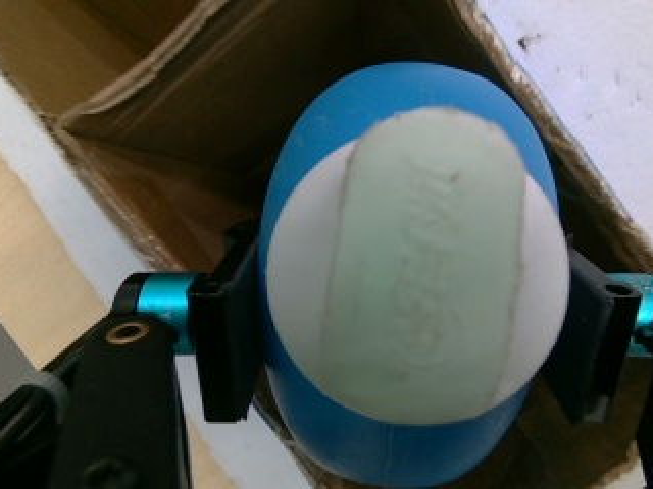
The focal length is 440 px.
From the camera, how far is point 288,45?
5.72 inches

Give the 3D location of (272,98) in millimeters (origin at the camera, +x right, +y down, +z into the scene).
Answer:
(-21, -57, 176)

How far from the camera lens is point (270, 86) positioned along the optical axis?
0.538 ft

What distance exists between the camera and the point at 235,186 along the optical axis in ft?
0.71

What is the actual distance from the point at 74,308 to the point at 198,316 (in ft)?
0.92

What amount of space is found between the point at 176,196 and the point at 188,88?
3.4 centimetres

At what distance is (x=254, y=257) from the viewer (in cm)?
8.8

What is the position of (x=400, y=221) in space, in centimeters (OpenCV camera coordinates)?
(1.0, -0.3, 6.1)

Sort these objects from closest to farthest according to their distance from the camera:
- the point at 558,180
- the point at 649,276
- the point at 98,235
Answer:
the point at 649,276
the point at 558,180
the point at 98,235

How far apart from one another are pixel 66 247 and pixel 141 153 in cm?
19.7

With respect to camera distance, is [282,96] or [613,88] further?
[613,88]

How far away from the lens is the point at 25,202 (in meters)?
0.31

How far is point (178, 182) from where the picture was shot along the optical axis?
6.00 inches

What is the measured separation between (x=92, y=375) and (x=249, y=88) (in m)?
0.12

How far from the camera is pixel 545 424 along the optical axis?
0.14 metres

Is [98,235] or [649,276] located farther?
[98,235]

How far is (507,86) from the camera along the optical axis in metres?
0.09

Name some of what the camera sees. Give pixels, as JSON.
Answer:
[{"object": "bottle", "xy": [411, 276]}]
